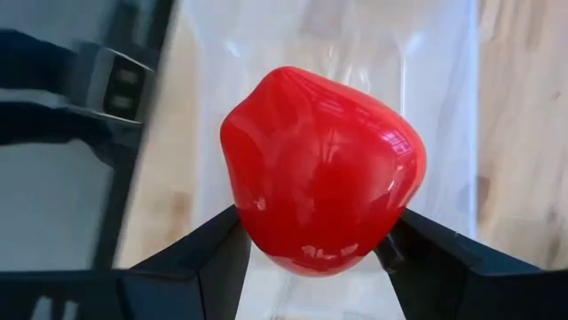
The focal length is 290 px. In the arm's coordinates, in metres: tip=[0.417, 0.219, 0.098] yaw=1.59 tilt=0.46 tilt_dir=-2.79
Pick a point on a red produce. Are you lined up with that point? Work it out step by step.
Red produce: pixel (324, 169)
Where the gripper would land: (317, 211)
Offset right in the picture: about 0.004 m
Offset up in the picture: about 0.014 m
Picture right, in the arm's axes = (cos(yaw), sin(yaw)) = (cos(1.59), sin(1.59)) = (-0.019, 1.000)
Picture up, in the arm's axes = (-sin(yaw), cos(yaw)) = (-1.000, -0.019)
Move = offset right * picture right + offset up * picture up = 0.004 * (-0.019, 1.000) + 0.014 * (-1.000, -0.019) = (-0.014, 0.004) m
Goal = tip + move = (0.417, 0.219) + (-0.014, 0.004) = (0.403, 0.223) m
Distance to move = sqrt((-0.014)^2 + 0.004^2) = 0.015 m
Lined up (within 0.02 m)? 0.015 < 0.02, so yes
